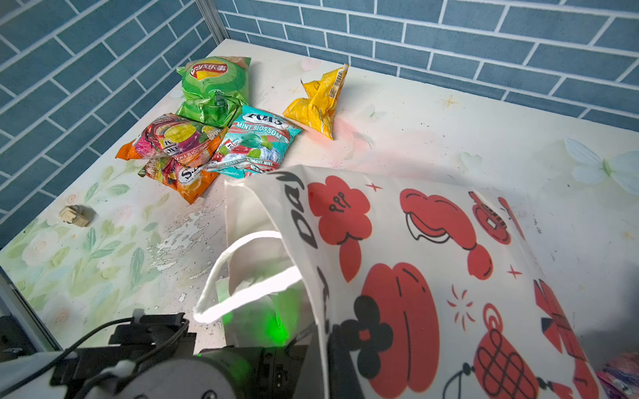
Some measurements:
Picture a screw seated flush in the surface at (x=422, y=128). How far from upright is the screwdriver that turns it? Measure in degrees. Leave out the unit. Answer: 0
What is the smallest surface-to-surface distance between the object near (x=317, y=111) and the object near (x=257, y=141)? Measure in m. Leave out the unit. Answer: 0.012
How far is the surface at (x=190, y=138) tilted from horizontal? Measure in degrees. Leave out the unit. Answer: 37
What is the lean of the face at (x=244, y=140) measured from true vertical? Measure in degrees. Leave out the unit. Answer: 82
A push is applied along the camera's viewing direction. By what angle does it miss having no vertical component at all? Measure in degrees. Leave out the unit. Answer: 59
